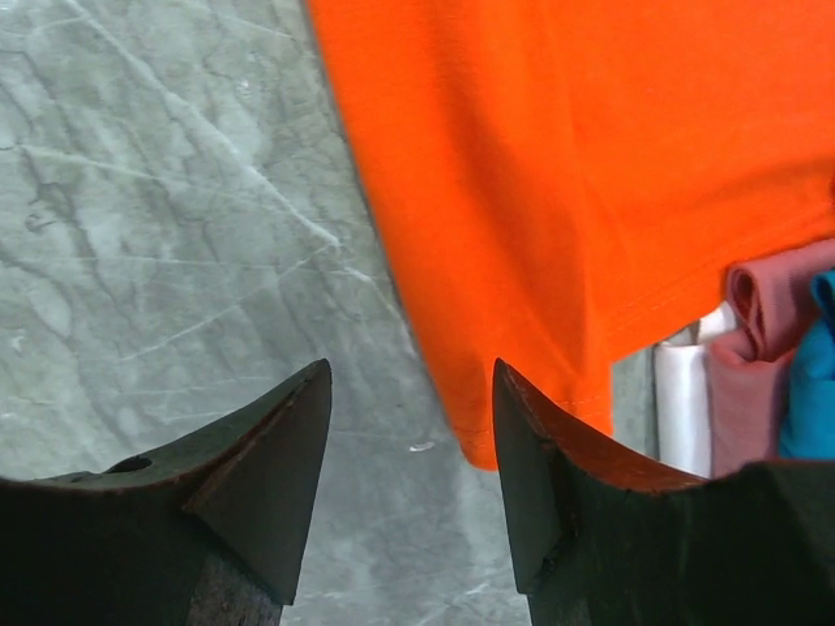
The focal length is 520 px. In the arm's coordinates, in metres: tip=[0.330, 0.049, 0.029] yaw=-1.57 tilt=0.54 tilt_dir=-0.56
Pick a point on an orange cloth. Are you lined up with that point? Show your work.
Orange cloth: at (572, 159)
Spot straight below the gripper: (393, 343)
Gap right in the picture ≈ 0.054 m
Gap up in the picture ≈ 0.056 m
Picture right, in the arm's axes = (cos(yaw), sin(yaw)) = (cos(-1.57), sin(-1.57)) = (0.001, -1.000)
Picture up, in the arm's axes = (-sin(yaw), cos(yaw)) = (1.000, 0.001)
Move = gap right × picture right + gap up × picture up = 0.054 × (0.001, -1.000) + 0.056 × (1.000, 0.001) = (0.056, -0.054) m
New position = tip + move = (0.330, 0.049) + (0.056, -0.054) = (0.386, -0.005) m
Length of the move = √(0.056² + (-0.054)²) = 0.078 m
Lined up (within 0.02 m)? 0.078 ≥ 0.02, so no
